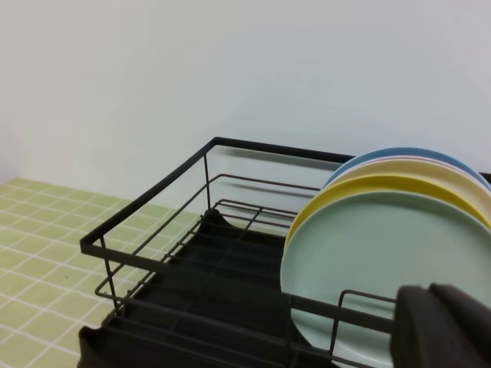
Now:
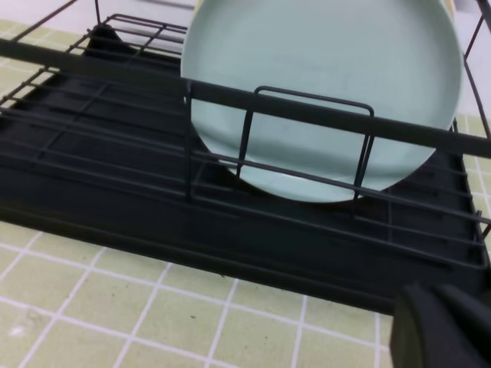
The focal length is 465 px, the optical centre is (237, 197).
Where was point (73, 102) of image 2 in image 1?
[190, 284]
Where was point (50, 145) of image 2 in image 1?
[173, 326]
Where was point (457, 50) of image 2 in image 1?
out of view
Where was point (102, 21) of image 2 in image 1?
[211, 206]
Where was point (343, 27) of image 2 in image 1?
[412, 241]
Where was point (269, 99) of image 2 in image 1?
[350, 312]
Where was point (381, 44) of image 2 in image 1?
[447, 255]
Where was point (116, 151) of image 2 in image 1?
[225, 331]
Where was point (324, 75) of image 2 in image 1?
[400, 277]
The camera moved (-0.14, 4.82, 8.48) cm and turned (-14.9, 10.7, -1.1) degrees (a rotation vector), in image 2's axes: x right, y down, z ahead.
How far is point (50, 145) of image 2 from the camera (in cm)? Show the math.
Same point in image 1: (173, 326)
Lens distortion: small
Without the rotation = (173, 326) rotated by (14.9, -10.7, 1.1) degrees = (83, 202)
Shift in y = 202 - 145 = 57 px
Pixels from centre = 202 - 197 = 5 px
Depth = (focal length * move down - pixels from centre * move ahead) / shift = (465 * 4.82 - 5 * 8.48) / 57 = (2241.3 - 42.4) / 57 = 2198.9 / 57 = 38.6 cm
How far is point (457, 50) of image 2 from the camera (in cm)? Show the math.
Same point in image 1: out of view, so can't triangulate
Depth by eye ≈ 29.2 cm
